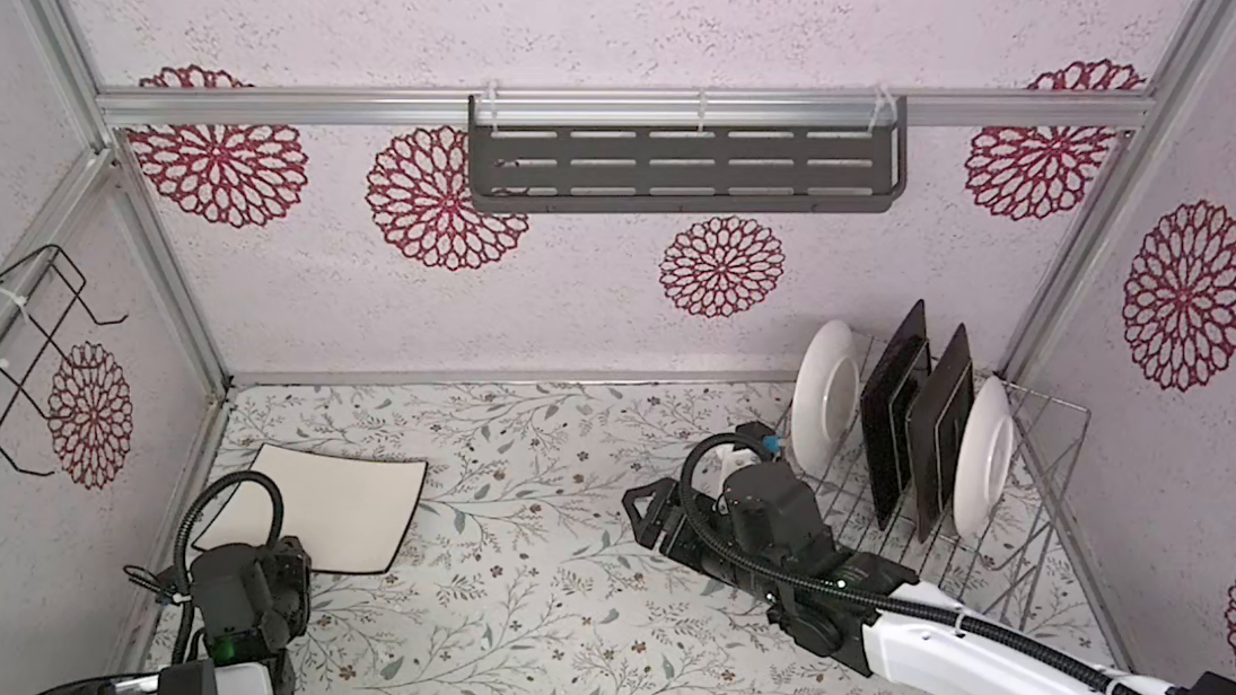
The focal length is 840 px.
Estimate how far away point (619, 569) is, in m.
1.04
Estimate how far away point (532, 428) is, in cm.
117.8
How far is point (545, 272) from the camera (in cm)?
114.7
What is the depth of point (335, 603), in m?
1.00
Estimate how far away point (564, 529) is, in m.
1.07
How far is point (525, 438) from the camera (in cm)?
116.7
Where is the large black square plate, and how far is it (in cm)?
(900, 369), 98.0 cm
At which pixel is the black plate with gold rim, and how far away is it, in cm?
(935, 419), 93.2 cm
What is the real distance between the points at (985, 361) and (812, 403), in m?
0.42
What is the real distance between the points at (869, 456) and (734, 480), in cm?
36.7
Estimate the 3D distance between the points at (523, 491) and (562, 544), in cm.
9.9
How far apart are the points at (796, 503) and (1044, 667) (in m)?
0.19
